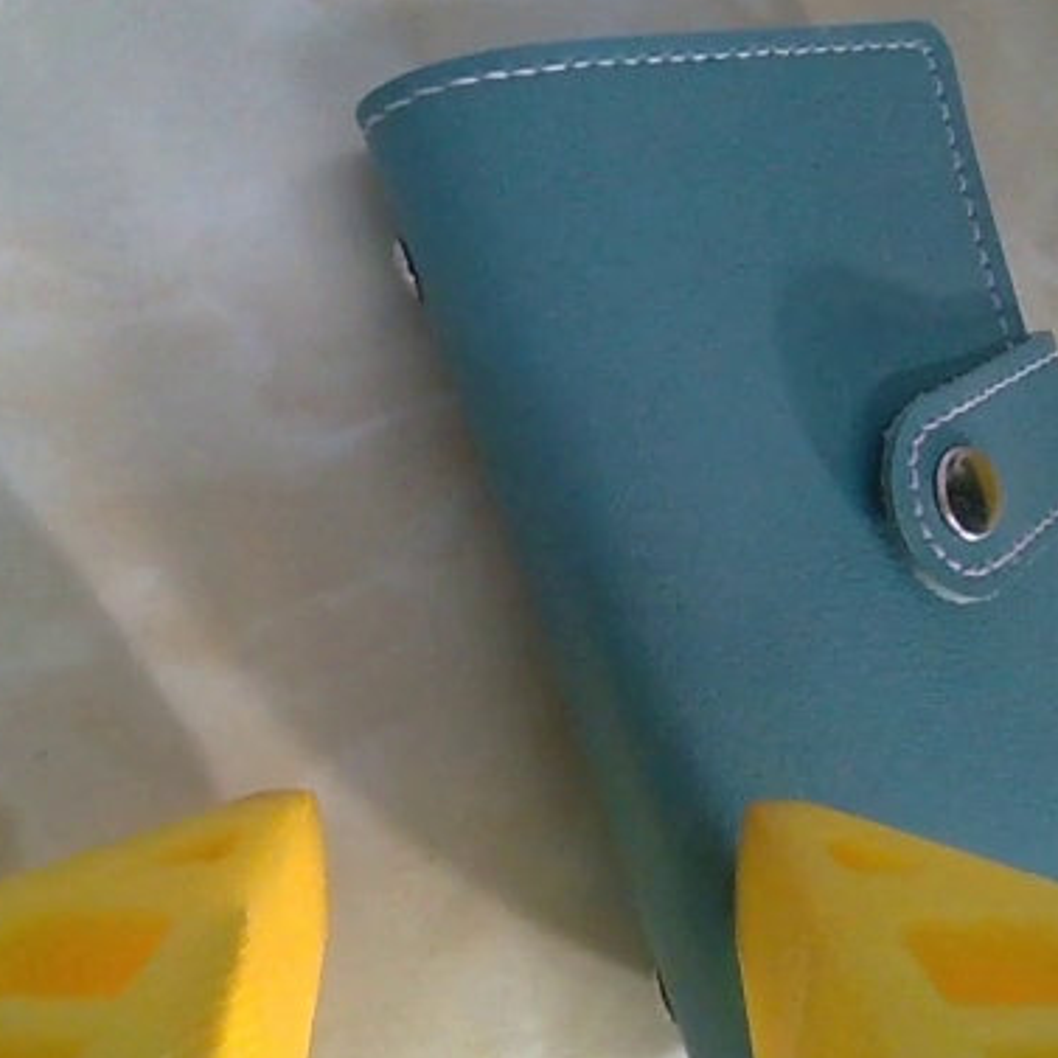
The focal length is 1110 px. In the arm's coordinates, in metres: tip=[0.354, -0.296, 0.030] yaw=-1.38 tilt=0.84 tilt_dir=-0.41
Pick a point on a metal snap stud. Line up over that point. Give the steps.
Metal snap stud: at (969, 489)
Going straight down, the gripper lands at: (450, 833)
Error right in the image ≈ 0.046 m
Error up in the image ≈ 0.034 m
Image right, in the arm's axes = (cos(yaw), sin(yaw)) = (cos(-1.38), sin(-1.38)) = (0.190, -0.982)
Image up, in the arm's axes = (-sin(yaw), cos(yaw)) = (0.982, 0.190)
Move = error right × image right + error up × image up = 0.046 × (0.190, -0.982) + 0.034 × (0.982, 0.190) = (0.042, -0.039) m
Goal = tip + move = (0.354, -0.296) + (0.042, -0.039) = (0.396, -0.335) m
Length of the move = √(0.042² + (-0.039)²) = 0.057 m
Lined up already (within 0.02 m)? 0.057 ≥ 0.02, so no
